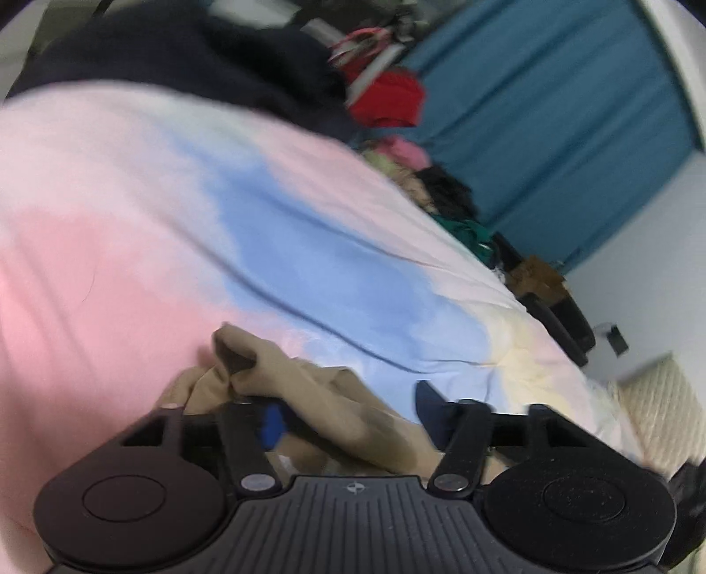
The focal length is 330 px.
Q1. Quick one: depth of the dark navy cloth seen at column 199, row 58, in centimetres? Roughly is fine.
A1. 25 cm

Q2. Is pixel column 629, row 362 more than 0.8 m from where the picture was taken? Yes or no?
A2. Yes

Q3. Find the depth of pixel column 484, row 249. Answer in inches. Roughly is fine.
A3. 48 in

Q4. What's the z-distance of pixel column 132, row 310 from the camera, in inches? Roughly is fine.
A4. 5 in

